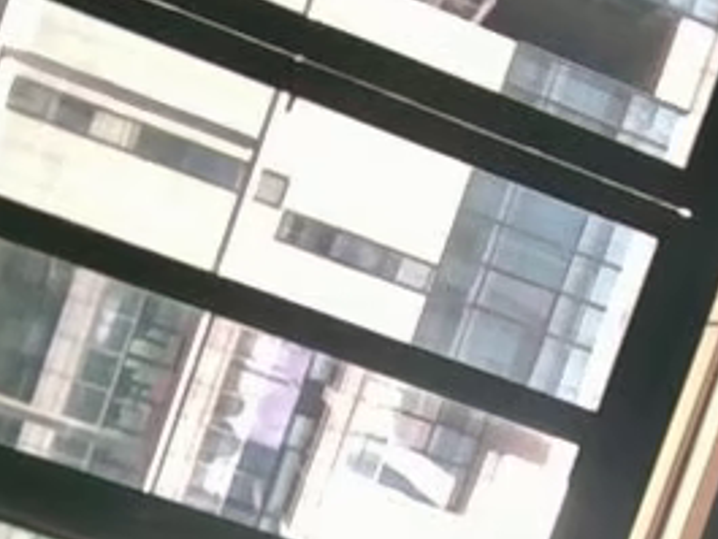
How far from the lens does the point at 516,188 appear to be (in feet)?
8.317

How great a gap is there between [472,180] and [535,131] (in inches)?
6.58

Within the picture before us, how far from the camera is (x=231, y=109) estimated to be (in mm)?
2532

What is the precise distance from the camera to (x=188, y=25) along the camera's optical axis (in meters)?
2.534

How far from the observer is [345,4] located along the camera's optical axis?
2.579 m

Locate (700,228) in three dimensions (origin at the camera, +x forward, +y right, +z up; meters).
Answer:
(2.464, 0.718, 0.082)

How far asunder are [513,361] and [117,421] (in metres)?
0.847

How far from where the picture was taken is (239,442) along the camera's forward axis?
8.065 feet

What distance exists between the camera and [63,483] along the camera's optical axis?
7.834 ft

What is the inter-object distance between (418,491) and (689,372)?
627 mm

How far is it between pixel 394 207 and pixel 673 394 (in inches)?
28.01

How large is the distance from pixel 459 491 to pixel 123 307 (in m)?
0.811

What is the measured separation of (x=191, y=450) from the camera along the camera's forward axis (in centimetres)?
244.9

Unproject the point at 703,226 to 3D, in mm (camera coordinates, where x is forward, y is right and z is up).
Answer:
(2464, 724, 88)

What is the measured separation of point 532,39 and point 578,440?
862mm

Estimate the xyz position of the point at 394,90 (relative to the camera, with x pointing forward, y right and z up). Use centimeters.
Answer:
(254.6, 7.8, 37.1)

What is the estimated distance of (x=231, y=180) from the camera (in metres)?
2.517

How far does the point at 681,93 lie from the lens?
8.364 ft
